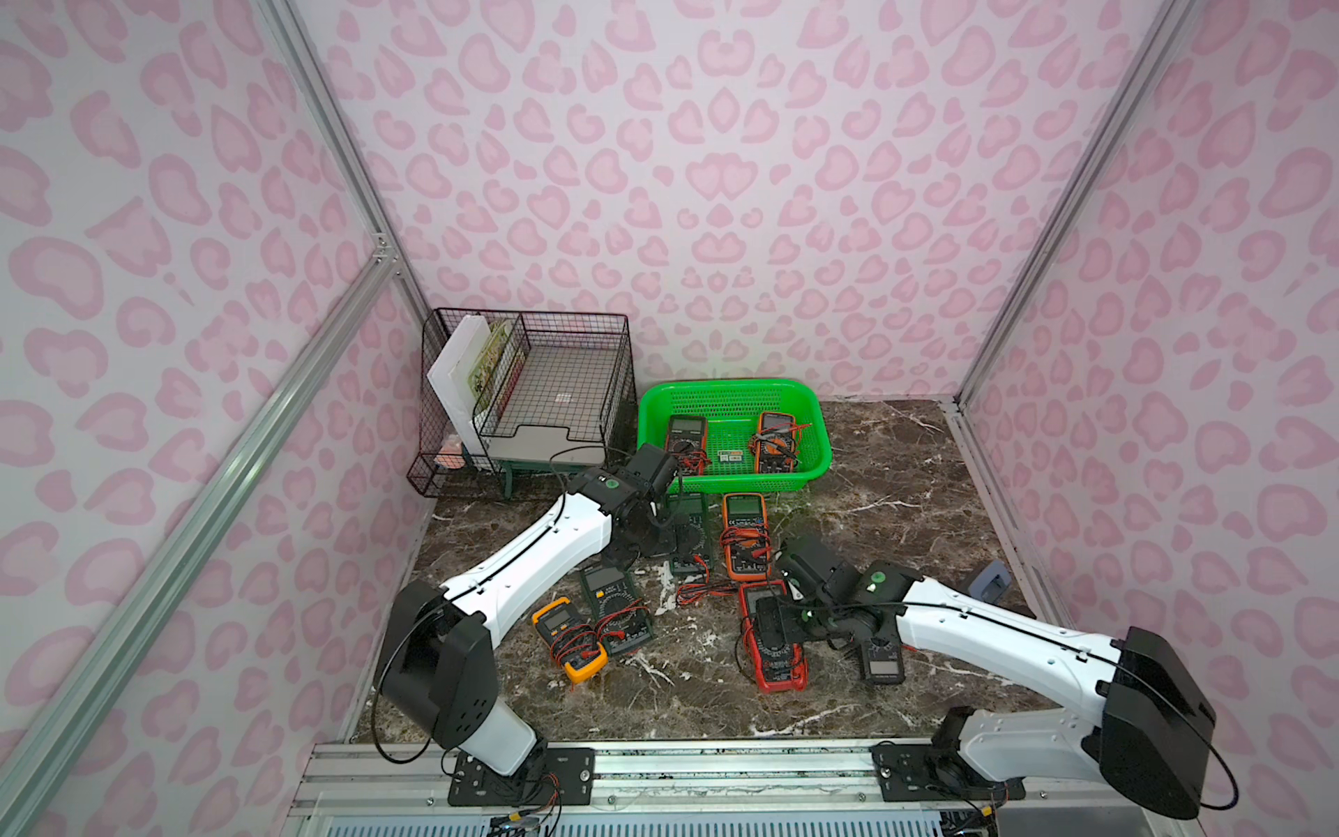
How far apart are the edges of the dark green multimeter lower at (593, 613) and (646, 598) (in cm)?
9.2
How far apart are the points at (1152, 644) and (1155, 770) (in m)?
0.096
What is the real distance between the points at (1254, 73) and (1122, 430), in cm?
47.4
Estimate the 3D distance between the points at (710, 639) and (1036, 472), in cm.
72.9
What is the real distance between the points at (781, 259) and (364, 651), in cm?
103.7
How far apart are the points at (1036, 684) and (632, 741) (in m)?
0.559
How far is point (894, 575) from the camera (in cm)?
58.7
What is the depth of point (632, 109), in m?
0.814
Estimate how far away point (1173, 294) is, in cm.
74.4
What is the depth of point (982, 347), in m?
1.149
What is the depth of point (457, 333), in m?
0.987
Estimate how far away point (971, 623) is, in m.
0.509
